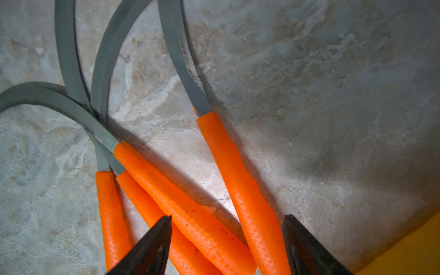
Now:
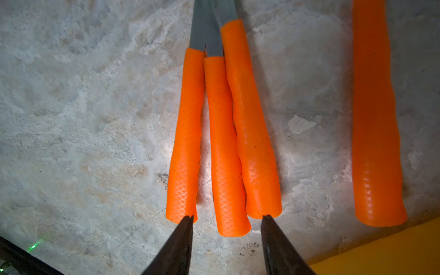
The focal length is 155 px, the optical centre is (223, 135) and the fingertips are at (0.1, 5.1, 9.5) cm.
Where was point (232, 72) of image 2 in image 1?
[139, 179]
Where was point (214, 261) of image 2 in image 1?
out of view
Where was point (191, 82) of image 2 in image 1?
[106, 196]
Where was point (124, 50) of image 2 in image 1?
[56, 177]
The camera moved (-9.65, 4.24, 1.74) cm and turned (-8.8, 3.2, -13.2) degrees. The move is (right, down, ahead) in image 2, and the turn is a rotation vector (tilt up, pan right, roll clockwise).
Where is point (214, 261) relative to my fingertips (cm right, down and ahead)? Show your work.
Match in image 1: out of view, so can't triangulate
Estimated depth ≈ 18.8 cm
Right of the camera ≈ -1.2 cm
Down from the camera ≈ 14.3 cm
From the fingertips = (right, down, depth) − fingertips = (-1.2, 14.3, 18.8) − (0.1, 5.1, 9.5) = (-1.3, 9.2, 9.3) cm
Between the fingers? no
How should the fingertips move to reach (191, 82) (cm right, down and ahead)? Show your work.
Match in image 1: (106, 196)
Lens distortion: small
With the camera's turn undone = (106, 196) rotated by (8.8, -3.2, 13.2) degrees = (88, 143)
Disparity in x = 88 − 191 = -103 px
Pixels from centre = 88 − 223 = -135 px
Depth = (focal length × move right − pixels from centre × move ahead) ÷ disparity = (155 × (-9.65) − (-135) × 1.74) ÷ (-103) = (-1495.75 − (-234.9)) ÷ (-103) = -1260.85 ÷ (-103) = 12.2 cm
Right of the camera ≈ -2.6 cm
Down from the camera ≈ -4.0 cm
From the fingertips = (right, down, depth) − fingertips = (-2.6, -4.0, 12.2) − (0.1, 5.1, 9.5) = (-2.7, -9.1, 2.7) cm
Between the fingers? no
